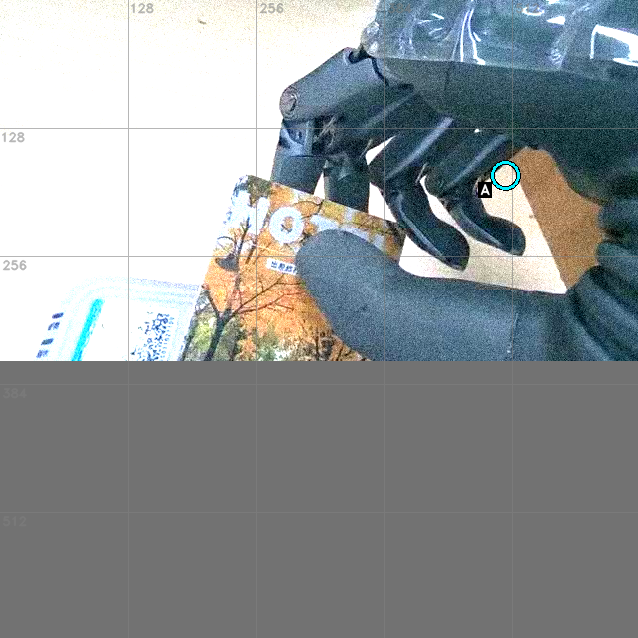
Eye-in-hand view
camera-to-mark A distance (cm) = 26.9
